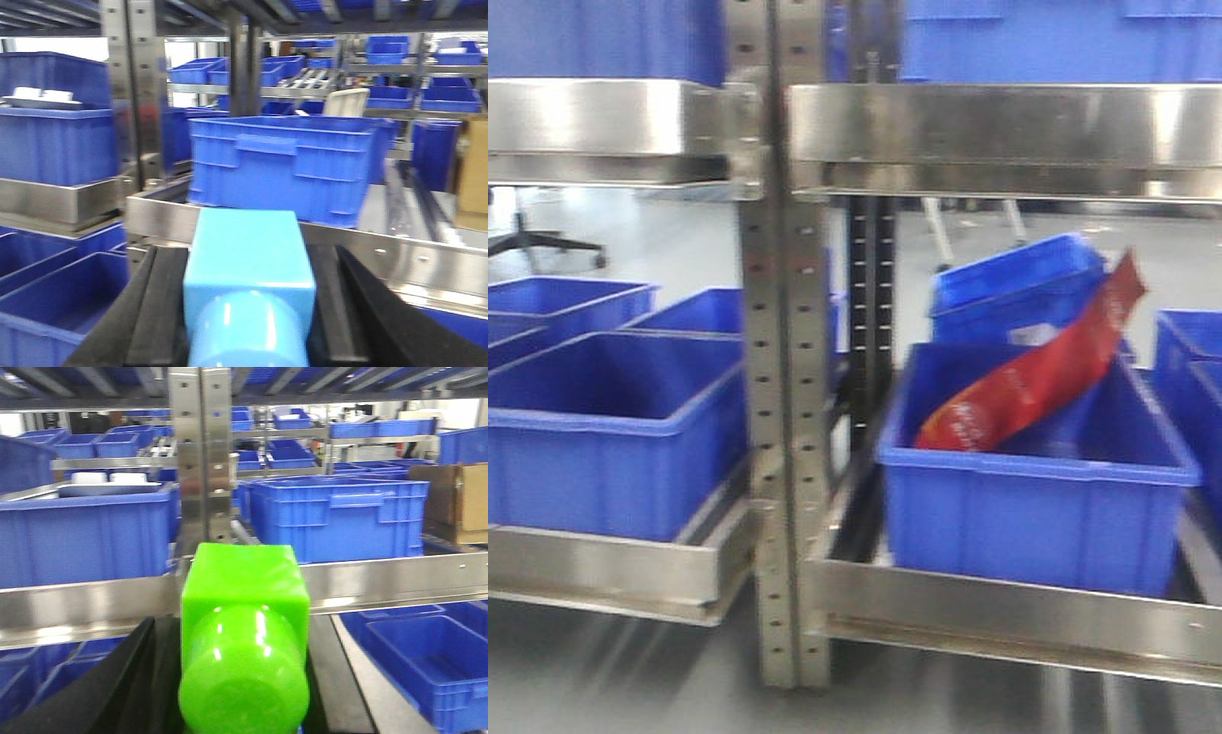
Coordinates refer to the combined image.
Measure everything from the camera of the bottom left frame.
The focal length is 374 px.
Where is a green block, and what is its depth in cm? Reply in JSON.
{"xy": [245, 585], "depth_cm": 9.2}
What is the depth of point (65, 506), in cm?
64.1
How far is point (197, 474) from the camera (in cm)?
72.7
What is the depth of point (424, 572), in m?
0.790
